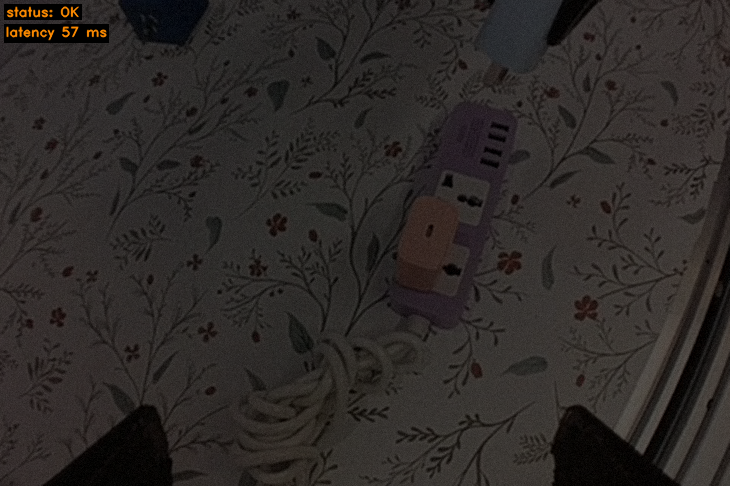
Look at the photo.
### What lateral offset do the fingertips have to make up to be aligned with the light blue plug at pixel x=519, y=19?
6.8 centimetres right, more or less.

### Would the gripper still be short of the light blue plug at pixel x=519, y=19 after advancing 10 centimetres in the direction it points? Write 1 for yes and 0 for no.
1

